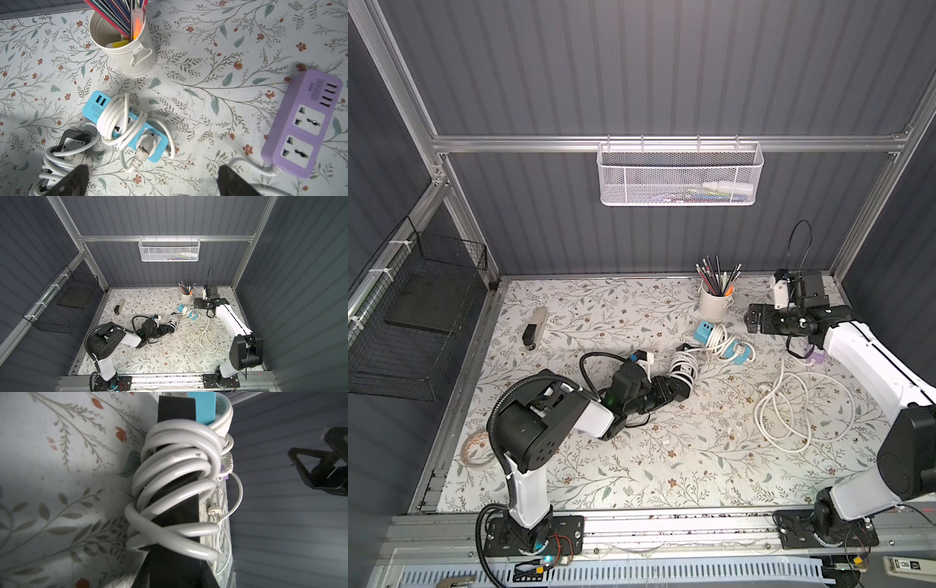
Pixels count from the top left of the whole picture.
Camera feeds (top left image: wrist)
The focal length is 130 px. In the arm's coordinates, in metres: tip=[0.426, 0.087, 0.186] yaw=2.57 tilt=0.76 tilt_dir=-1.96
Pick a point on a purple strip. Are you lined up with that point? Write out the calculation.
Purple strip: pixel (299, 124)
Spot straight below the gripper: (169, 151)
Gap right in the picture ≈ 0.204 m
Gap up in the picture ≈ 0.043 m
Picture right, in the arm's axes = (cos(yaw), sin(yaw)) = (cos(2.57), sin(2.57)) = (-0.841, 0.541)
Picture up, in the arm's axes = (-sin(yaw), cos(yaw)) = (-0.541, -0.841)
Move = gap right × picture right + gap up × picture up = 0.204 × (-0.841, 0.541) + 0.043 × (-0.541, -0.841) = (-0.195, 0.074) m
New position = tip + move = (0.426, 0.087) + (-0.195, 0.074) = (0.231, 0.161) m
Length of the move = √((-0.195)² + 0.074²) = 0.209 m
Lined up (within 0.02 m)? 0.209 ≥ 0.02, so no
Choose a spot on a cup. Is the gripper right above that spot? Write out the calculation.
Cup: pixel (130, 56)
Spot straight below the gripper: (169, 151)
Gap right in the picture ≈ -0.053 m
Gap up in the picture ≈ 0.140 m
Picture right, in the arm's axes = (cos(yaw), sin(yaw)) = (cos(2.57), sin(2.57)) = (-0.841, 0.541)
Picture up, in the arm's axes = (-sin(yaw), cos(yaw)) = (-0.541, -0.841)
Move = gap right × picture right + gap up × picture up = -0.053 × (-0.841, 0.541) + 0.140 × (-0.541, -0.841) = (-0.031, -0.146) m
New position = tip + move = (0.426, 0.087) + (-0.031, -0.146) = (0.395, -0.059) m
Length of the move = √((-0.031)² + (-0.146)²) = 0.149 m
Lined up (within 0.02 m)? 0.149 ≥ 0.02, so no
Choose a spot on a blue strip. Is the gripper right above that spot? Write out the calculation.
Blue strip: pixel (93, 111)
Spot straight below the gripper: (169, 151)
Gap right in the picture ≈ -0.127 m
Gap up in the picture ≈ 0.064 m
Picture right, in the arm's axes = (cos(yaw), sin(yaw)) = (cos(2.57), sin(2.57)) = (-0.841, 0.541)
Picture up, in the arm's axes = (-sin(yaw), cos(yaw)) = (-0.541, -0.841)
Move = gap right × picture right + gap up × picture up = -0.127 × (-0.841, 0.541) + 0.064 × (-0.541, -0.841) = (0.072, -0.123) m
New position = tip + move = (0.426, 0.087) + (0.072, -0.123) = (0.498, -0.036) m
Length of the move = √(0.072² + (-0.123)²) = 0.143 m
Lined up (within 0.02 m)? 0.143 ≥ 0.02, so no
